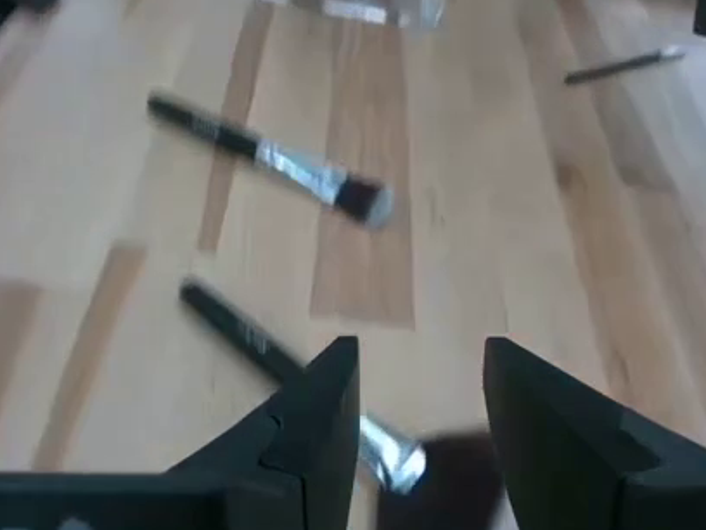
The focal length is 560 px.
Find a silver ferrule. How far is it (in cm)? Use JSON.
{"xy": [391, 454], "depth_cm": 19.8}
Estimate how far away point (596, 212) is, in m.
0.310
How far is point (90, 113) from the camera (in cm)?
28.2
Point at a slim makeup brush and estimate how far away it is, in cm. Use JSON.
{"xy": [353, 194], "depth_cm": 26.9}
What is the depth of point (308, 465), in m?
0.061
